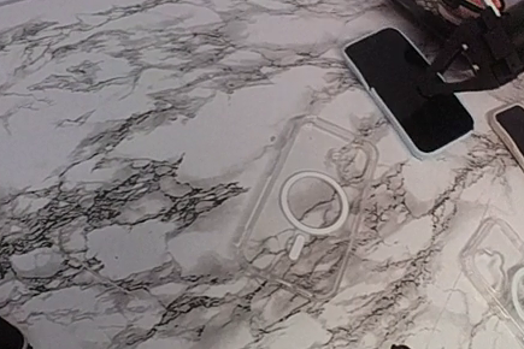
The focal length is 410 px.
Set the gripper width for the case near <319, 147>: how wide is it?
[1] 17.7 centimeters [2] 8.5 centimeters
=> 2
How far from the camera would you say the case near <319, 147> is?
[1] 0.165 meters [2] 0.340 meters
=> 2
